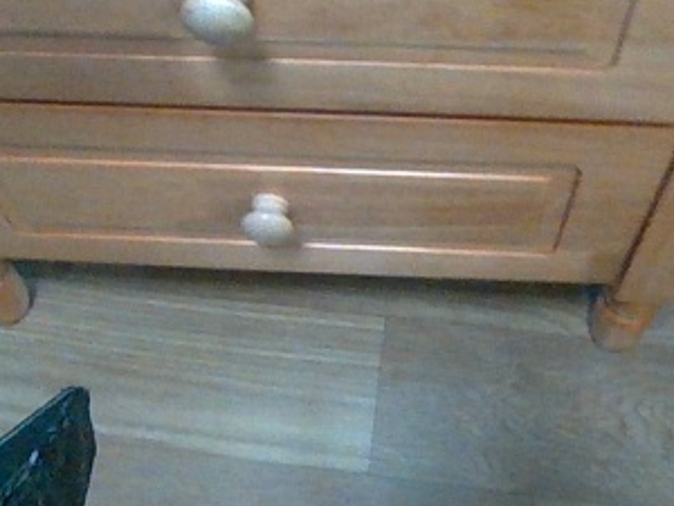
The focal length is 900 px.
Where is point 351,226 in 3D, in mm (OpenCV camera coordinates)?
(8, -14, 462)

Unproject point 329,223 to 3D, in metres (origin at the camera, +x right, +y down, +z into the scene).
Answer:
(-0.004, -0.015, 0.461)

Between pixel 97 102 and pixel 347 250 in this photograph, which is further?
pixel 347 250

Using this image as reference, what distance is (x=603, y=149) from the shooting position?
1.272 ft

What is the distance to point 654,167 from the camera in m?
0.397

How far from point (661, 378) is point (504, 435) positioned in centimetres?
11.2

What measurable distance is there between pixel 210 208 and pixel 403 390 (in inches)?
7.94

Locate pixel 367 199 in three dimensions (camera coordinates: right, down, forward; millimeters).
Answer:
(15, -27, 438)

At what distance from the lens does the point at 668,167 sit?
0.401 metres

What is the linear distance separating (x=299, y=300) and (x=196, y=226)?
0.161 meters

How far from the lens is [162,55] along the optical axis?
1.164 ft

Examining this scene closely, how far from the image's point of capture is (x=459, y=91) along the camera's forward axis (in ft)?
1.178

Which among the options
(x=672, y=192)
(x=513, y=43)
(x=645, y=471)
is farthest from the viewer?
(x=645, y=471)

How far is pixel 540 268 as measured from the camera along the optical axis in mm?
490

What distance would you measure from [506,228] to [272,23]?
0.585 feet

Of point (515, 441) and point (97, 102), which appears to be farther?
point (515, 441)

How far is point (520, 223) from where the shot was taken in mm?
447

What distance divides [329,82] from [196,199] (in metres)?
0.120

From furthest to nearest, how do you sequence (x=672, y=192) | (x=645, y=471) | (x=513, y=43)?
(x=645, y=471) > (x=672, y=192) > (x=513, y=43)

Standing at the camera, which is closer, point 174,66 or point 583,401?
point 174,66

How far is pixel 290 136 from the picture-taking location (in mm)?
397

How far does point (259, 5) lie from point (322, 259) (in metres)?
0.197

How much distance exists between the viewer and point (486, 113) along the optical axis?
14.61 inches
